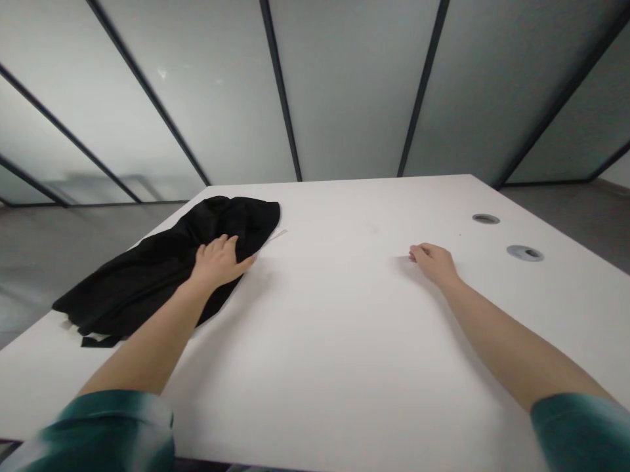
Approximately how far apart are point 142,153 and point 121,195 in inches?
44.33

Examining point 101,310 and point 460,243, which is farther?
point 460,243

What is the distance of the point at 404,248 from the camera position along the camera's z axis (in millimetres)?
543

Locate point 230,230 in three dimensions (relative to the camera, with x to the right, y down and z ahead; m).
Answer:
(-0.237, -0.023, 0.572)

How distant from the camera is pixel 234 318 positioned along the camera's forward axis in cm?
38.5

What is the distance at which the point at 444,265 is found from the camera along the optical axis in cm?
39.6

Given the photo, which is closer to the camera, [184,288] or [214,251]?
[184,288]

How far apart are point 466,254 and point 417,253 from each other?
17.0 centimetres

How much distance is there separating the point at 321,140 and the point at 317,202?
1.408 metres

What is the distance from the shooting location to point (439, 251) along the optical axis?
418mm

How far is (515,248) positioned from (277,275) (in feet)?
1.940

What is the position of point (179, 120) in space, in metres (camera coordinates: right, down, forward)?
(-1.150, -1.307, 1.755)

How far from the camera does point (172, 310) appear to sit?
0.310 m

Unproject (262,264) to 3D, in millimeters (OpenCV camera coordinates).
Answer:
(-130, 94, 511)

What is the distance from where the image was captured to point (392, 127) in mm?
1691

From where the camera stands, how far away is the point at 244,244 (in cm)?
56.2

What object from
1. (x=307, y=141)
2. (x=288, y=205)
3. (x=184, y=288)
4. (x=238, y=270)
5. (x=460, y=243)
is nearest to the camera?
(x=184, y=288)

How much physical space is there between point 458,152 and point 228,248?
7.586 feet

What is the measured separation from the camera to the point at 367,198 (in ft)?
2.601

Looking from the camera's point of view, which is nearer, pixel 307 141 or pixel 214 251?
pixel 214 251

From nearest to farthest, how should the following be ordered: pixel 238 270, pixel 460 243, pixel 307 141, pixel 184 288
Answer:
pixel 184 288 < pixel 238 270 < pixel 460 243 < pixel 307 141

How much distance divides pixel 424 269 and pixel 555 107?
2373 millimetres

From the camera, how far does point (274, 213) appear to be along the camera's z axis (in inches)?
28.06
